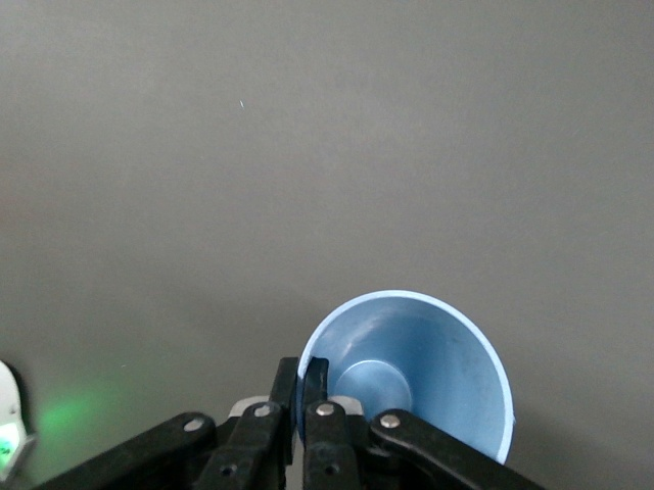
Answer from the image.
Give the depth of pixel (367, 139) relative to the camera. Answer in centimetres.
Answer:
Maybe 38.5cm.
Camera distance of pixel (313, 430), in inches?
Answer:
Close to 4.2in.
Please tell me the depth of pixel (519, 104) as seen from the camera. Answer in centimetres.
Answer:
About 33.4cm.
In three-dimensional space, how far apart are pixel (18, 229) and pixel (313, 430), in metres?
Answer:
They're about 0.676m apart.
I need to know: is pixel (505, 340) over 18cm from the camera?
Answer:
yes
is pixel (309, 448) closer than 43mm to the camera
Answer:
no
